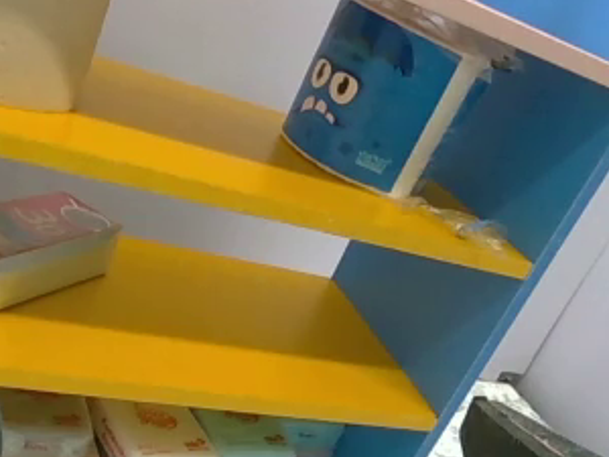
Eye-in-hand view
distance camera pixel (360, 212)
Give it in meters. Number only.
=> 0.489
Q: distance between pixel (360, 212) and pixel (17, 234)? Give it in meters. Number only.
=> 0.211
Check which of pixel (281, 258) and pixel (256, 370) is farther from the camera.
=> pixel (281, 258)
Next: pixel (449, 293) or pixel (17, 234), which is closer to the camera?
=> pixel (17, 234)
